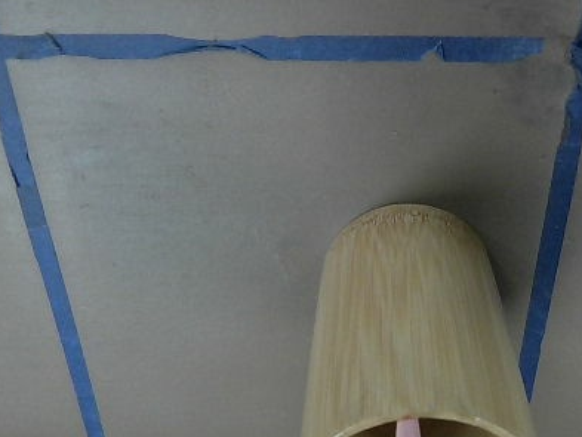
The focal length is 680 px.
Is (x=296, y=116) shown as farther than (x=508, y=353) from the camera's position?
Yes

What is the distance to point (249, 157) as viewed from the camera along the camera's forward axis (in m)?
0.298

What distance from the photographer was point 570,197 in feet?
0.948

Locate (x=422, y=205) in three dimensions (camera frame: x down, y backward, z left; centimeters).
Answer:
(-0.6, -29.9, -5.8)

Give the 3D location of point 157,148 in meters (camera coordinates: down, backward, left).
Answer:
(-0.030, -0.301, 0.056)

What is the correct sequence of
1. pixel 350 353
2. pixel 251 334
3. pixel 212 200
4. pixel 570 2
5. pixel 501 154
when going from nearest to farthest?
1. pixel 350 353
2. pixel 570 2
3. pixel 501 154
4. pixel 212 200
5. pixel 251 334

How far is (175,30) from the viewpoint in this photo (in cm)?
27.4

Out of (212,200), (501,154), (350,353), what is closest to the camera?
(350,353)

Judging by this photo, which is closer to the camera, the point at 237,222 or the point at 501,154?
the point at 501,154

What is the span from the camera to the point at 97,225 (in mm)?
325

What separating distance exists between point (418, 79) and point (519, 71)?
0.040 metres

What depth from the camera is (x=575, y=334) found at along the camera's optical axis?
0.324 metres

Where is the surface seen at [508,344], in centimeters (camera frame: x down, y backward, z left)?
(4.6, -24.5, -8.0)

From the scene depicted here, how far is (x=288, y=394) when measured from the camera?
365 millimetres

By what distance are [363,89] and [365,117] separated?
1.2 cm

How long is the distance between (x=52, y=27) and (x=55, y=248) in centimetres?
10.5

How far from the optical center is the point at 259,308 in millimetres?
338

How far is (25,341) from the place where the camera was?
1.201ft

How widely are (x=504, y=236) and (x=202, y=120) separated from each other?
142 mm

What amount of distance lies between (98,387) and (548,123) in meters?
0.267

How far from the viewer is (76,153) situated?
12.08 inches

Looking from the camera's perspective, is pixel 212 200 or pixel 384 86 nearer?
pixel 384 86

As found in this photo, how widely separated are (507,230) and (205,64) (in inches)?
5.83
